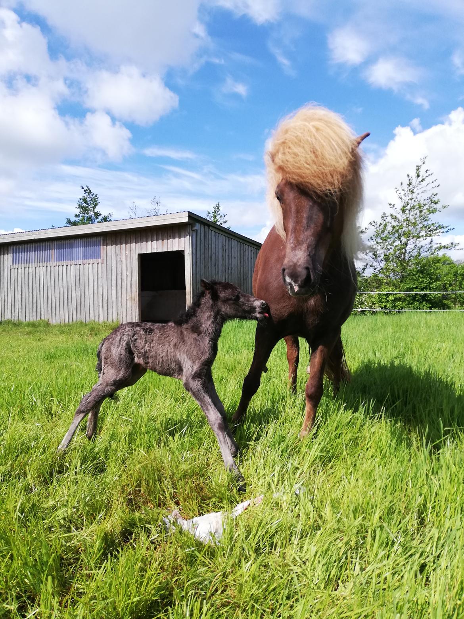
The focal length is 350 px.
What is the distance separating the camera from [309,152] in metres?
2.25

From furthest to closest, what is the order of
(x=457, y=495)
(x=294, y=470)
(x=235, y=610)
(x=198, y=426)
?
(x=198, y=426) → (x=294, y=470) → (x=457, y=495) → (x=235, y=610)

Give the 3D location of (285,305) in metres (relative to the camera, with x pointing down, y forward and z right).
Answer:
(-0.03, 2.82, 0.44)

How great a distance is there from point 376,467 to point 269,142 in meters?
2.44

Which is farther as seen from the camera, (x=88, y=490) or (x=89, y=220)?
(x=89, y=220)

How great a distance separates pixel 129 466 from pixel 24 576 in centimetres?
93

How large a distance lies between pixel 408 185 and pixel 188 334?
85.5 feet

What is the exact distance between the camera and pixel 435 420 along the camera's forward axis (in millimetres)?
3232

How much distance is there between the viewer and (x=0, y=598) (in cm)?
152

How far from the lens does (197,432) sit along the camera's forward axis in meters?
2.94

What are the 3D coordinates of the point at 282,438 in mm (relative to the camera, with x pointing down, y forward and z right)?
(1050, 2818, 409)

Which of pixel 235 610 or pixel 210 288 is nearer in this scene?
pixel 235 610

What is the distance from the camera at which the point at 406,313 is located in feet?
49.0

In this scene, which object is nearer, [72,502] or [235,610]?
[235,610]

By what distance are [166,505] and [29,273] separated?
48.4 feet

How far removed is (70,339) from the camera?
10523mm

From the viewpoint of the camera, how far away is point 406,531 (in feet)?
6.17

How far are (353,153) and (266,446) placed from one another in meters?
2.25

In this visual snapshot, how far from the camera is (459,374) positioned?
4746 mm

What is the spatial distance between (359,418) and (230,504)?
62.0 inches

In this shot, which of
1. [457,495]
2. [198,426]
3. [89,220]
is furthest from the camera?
[89,220]

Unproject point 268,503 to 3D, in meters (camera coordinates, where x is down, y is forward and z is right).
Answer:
(1.15, 2.04, 0.22)

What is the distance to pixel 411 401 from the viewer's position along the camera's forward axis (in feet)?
12.5
